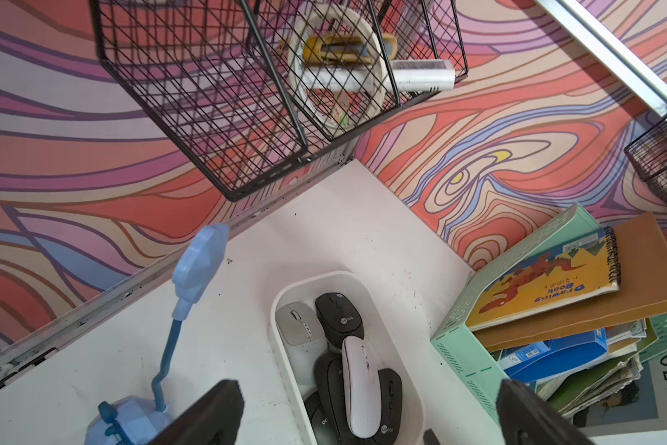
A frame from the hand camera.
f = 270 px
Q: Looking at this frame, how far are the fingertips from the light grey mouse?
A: around 311 mm
